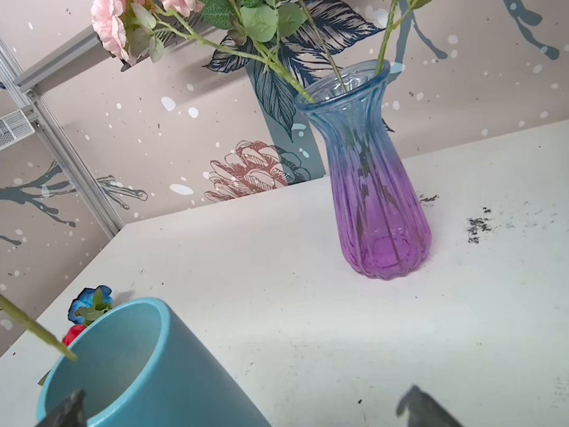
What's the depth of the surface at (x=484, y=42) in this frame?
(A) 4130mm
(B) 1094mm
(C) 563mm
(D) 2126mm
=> (C) 563mm
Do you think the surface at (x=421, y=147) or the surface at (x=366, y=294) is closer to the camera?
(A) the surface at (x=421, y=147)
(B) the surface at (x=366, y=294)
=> (B) the surface at (x=366, y=294)
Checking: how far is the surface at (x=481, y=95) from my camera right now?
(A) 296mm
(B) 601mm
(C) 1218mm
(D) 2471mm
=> (B) 601mm
